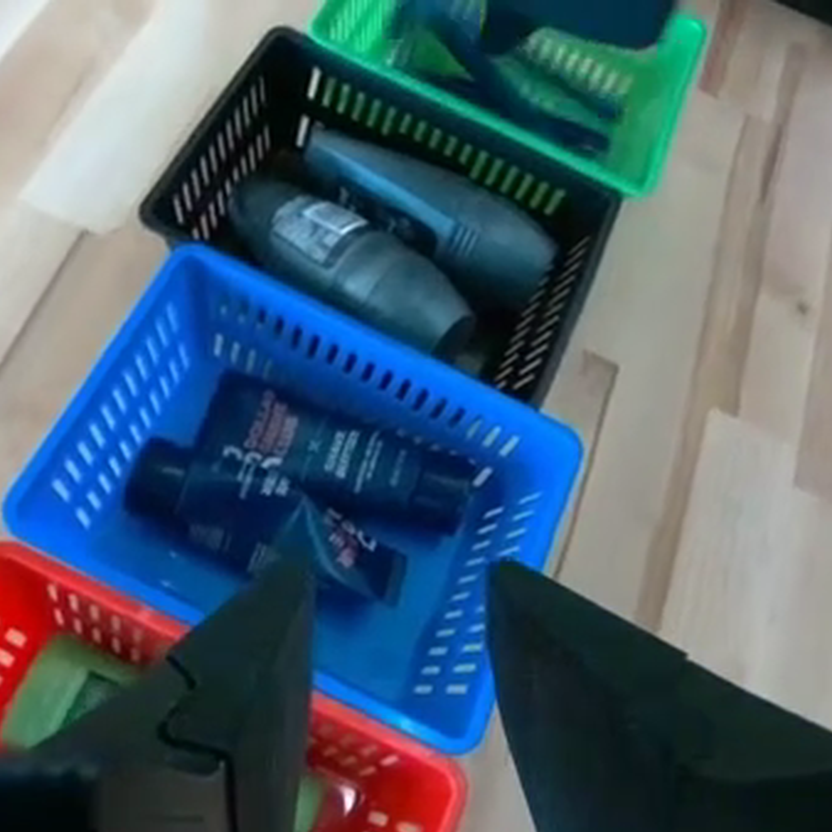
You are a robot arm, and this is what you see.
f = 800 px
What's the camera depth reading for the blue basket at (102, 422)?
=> Around 256 millimeters
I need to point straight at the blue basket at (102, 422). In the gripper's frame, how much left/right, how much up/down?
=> Left 84 millimeters / down 23 millimeters
